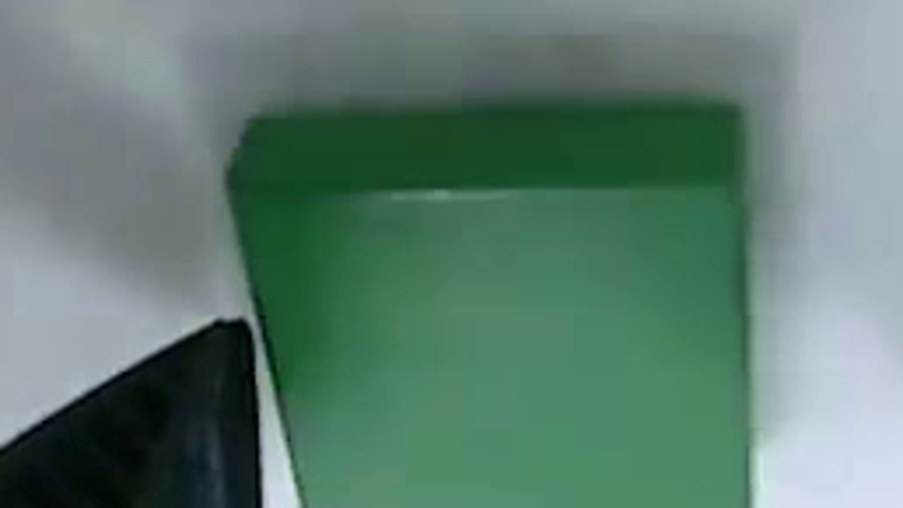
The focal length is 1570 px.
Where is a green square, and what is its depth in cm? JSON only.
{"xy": [505, 320], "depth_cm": 11.3}
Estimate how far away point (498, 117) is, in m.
0.112
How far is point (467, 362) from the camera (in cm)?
11.6
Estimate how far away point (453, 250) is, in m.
0.111
